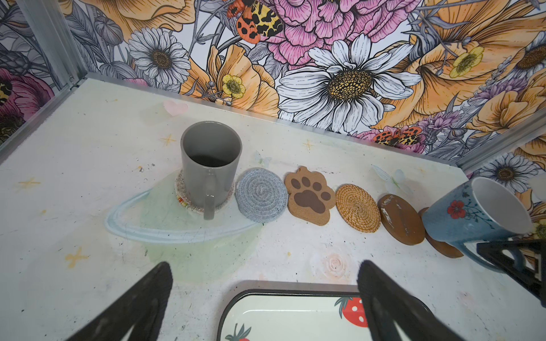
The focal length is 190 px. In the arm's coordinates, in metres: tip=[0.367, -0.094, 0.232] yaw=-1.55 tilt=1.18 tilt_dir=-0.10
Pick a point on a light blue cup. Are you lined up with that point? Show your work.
Light blue cup: at (469, 218)
Spot straight below the gripper: (219, 314)
Error right in the picture ≈ 0.327 m
Error up in the picture ≈ 0.096 m
Picture right, in the arm's axes = (cos(yaw), sin(yaw)) = (cos(-1.55), sin(-1.55)) = (0.021, -1.000)
Picture up, in the arm's axes = (-sin(yaw), cos(yaw)) = (1.000, 0.021)
Move = error right × picture right + error up × picture up = 0.327 × (0.021, -1.000) + 0.096 × (1.000, 0.021) = (0.103, -0.325) m
New position = tip + move = (0.367, -0.094) + (0.103, -0.325) = (0.470, -0.419) m
Distance to move = √(0.103² + (-0.325)²) = 0.341 m
Lined up (within 0.02 m)? 0.341 ≥ 0.02, so no
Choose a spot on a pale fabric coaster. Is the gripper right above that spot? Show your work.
Pale fabric coaster: at (185, 203)
Spot straight below the gripper: (219, 314)
Error right in the picture ≈ -0.076 m
Error up in the picture ≈ 0.140 m
Picture right, in the arm's axes = (cos(yaw), sin(yaw)) = (cos(-1.55), sin(-1.55)) = (0.021, -1.000)
Picture up, in the arm's axes = (-sin(yaw), cos(yaw)) = (1.000, 0.021)
Move = error right × picture right + error up × picture up = -0.076 × (0.021, -1.000) + 0.140 × (1.000, 0.021) = (0.138, 0.079) m
New position = tip + move = (0.367, -0.094) + (0.138, 0.079) = (0.505, -0.015) m
Distance to move = √(0.138² + 0.079²) = 0.159 m
Lined up (within 0.02 m)? 0.159 ≥ 0.02, so no
